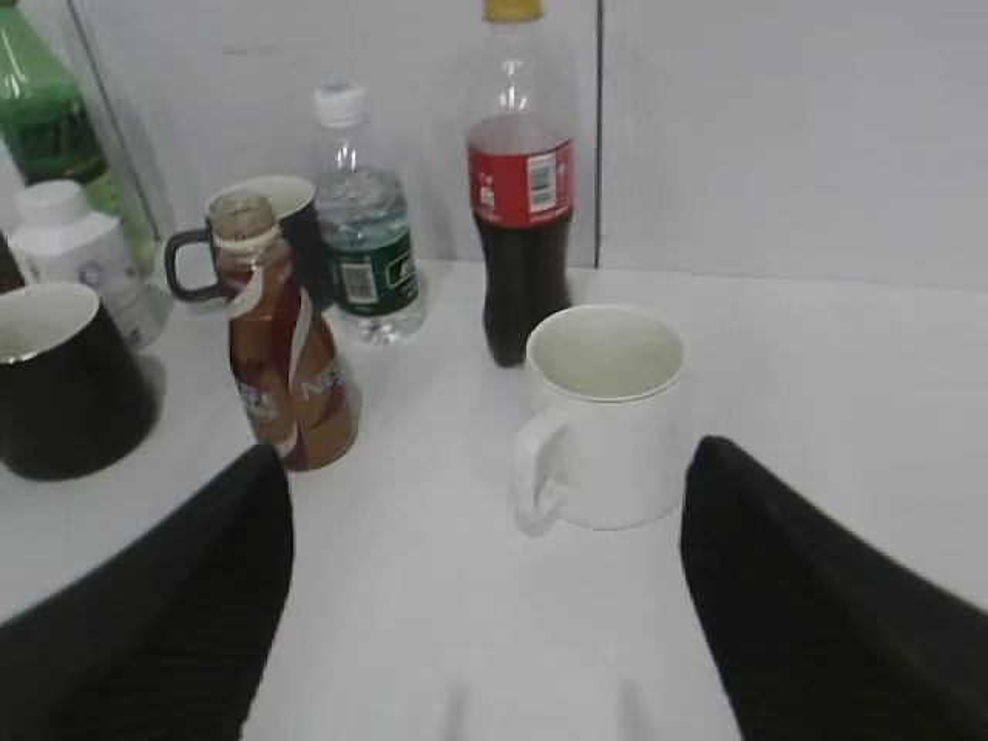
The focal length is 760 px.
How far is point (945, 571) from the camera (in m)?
0.349
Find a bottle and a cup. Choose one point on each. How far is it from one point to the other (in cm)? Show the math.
Bottle: at (362, 207), depth: about 47.3 cm
Cup: at (602, 451), depth: about 35.1 cm
Offset across the image: about 19.0 cm
Depth offset = 47.3 - 35.1 = 12.2 cm
Total distance = sqrt(offset across the image^2 + depth offset^2) = sqrt(19.0^2 + 12.2^2) = 22.6 cm
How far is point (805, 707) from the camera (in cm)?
8.0
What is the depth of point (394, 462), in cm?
42.9
